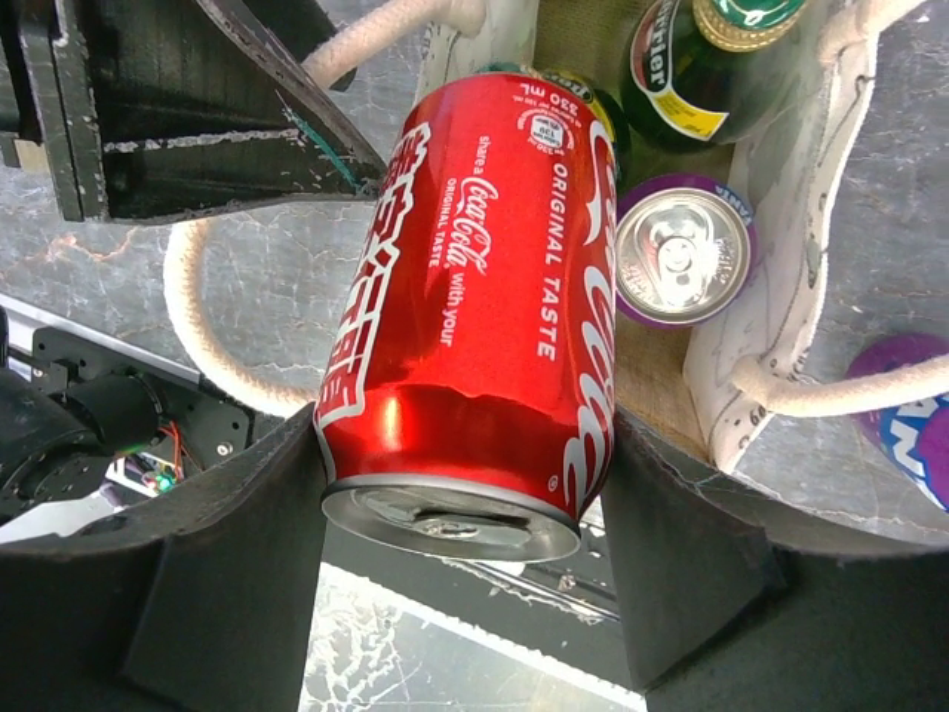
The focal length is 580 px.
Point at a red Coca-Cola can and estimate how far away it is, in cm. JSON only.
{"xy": [463, 419], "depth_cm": 10.1}
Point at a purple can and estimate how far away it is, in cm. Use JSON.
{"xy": [687, 238], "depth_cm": 22.8}
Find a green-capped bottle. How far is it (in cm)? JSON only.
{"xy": [709, 63], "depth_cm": 18.9}
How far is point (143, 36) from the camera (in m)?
0.125
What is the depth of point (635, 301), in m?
0.240
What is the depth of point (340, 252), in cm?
38.8
